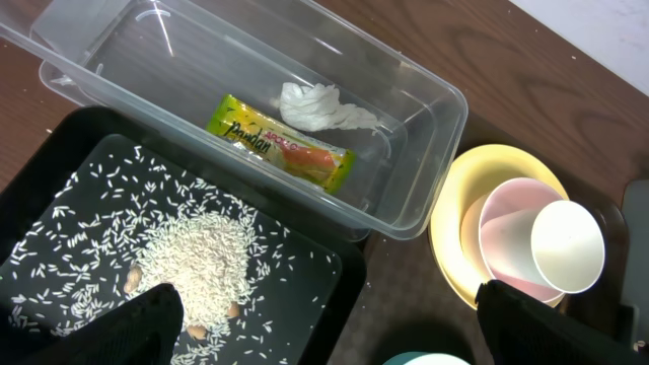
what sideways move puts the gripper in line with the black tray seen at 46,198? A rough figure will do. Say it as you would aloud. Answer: left: two hundred twenty-nine millimetres
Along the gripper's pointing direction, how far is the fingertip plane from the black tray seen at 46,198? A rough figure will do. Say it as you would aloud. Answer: one hundred sixty-two millimetres
